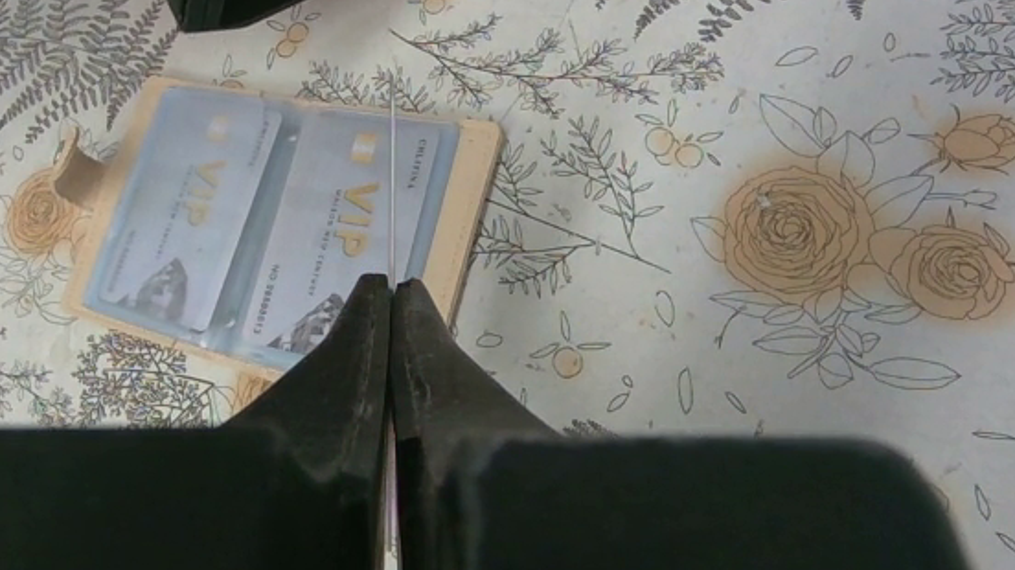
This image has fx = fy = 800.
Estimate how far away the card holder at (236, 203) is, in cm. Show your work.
True size ≈ 10.3 cm
Opposite edges: (248, 372), (286, 98)
Apparent size = √((286 - 248)² + (372 - 98)²) = 277 px
Distance = focal length · true size / apparent size = 800 · 10.3 / 277 = 29.7 cm
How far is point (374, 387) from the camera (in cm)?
9.2
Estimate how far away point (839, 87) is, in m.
0.24
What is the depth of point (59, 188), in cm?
31.5
